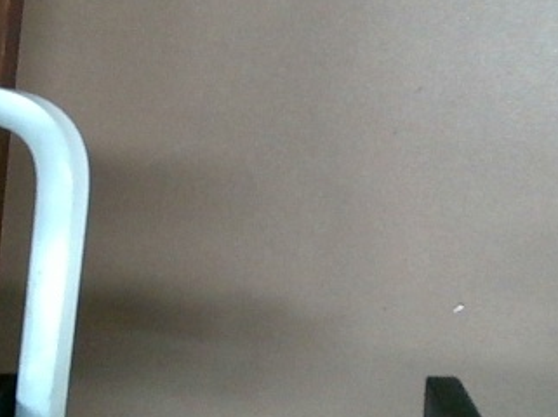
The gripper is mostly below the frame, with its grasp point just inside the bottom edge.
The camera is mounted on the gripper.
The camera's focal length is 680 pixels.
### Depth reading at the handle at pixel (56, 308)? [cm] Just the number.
13.7

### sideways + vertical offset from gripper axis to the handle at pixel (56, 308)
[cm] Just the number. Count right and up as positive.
-3.3, 3.4

